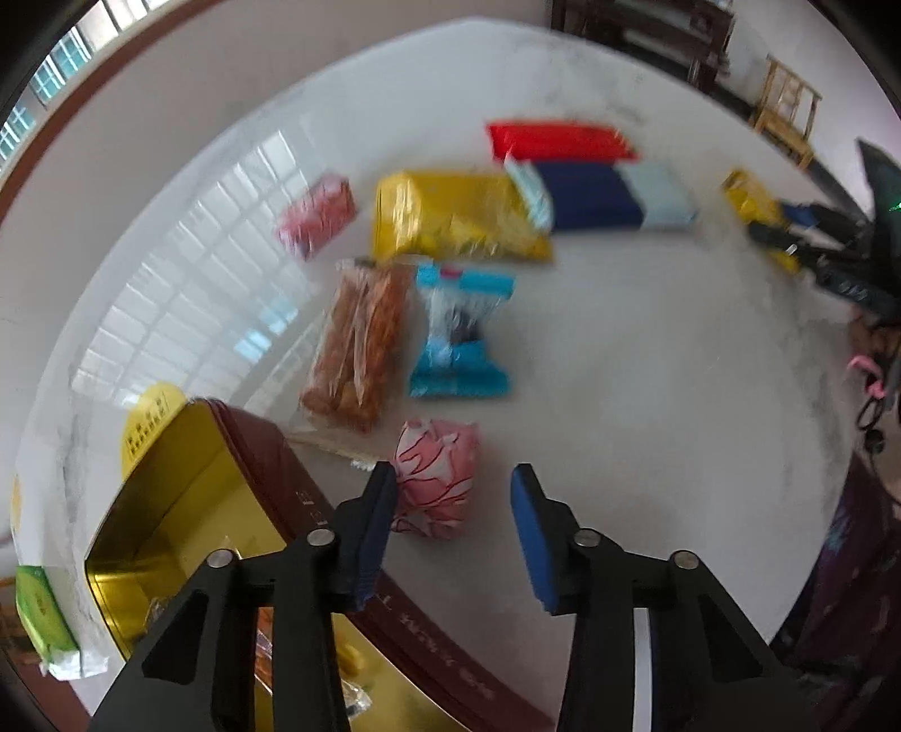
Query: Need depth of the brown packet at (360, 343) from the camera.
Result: 15.3 centimeters
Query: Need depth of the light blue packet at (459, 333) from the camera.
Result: 14.8 centimeters
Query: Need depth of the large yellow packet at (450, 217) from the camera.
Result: 17.0 centimeters
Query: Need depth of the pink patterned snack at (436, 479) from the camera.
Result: 12.5 centimeters
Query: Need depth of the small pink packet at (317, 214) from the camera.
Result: 17.1 centimeters
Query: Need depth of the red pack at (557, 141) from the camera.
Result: 19.6 centimeters
